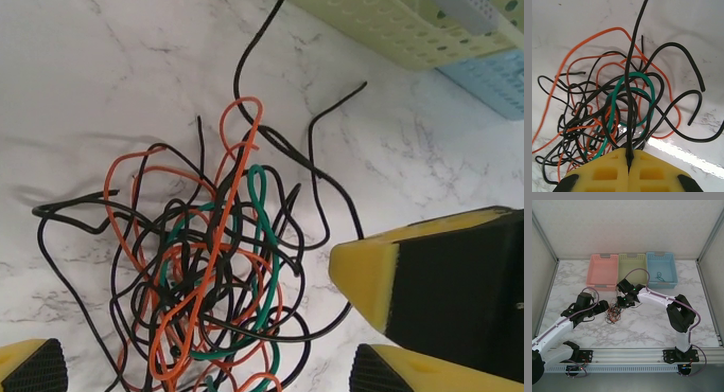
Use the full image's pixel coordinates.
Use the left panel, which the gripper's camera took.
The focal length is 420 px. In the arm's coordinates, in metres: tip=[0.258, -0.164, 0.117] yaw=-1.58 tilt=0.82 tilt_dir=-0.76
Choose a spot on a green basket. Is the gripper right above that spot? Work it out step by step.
Green basket: at (398, 25)
Spot straight below the gripper: (67, 311)
Offset right in the picture ≈ 0.195 m
Offset up in the picture ≈ 0.178 m
Picture right, in the arm's axes = (cos(yaw), sin(yaw)) = (cos(-1.58), sin(-1.58)) = (-0.009, -1.000)
Picture up, in the arm's axes = (-sin(yaw), cos(yaw)) = (1.000, -0.009)
Move = offset right × picture right + offset up × picture up = 0.195 × (-0.009, -1.000) + 0.178 × (1.000, -0.009) = (0.176, -0.197) m
Goal = tip + move = (0.258, -0.164) + (0.176, -0.197) = (0.434, -0.361) m
Distance to move = √(0.176² + (-0.197)²) = 0.264 m
Lined up (within 0.02 m)? 0.264 ≥ 0.02, so no
